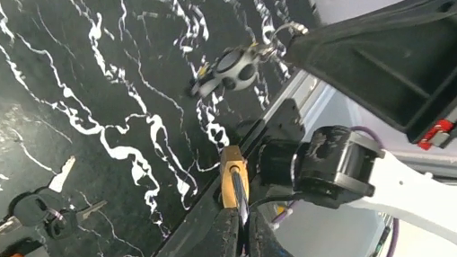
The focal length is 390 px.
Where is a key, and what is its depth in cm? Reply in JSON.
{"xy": [58, 180], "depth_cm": 30.9}
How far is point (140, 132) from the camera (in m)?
0.367
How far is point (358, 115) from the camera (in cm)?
75.5
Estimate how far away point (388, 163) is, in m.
0.431
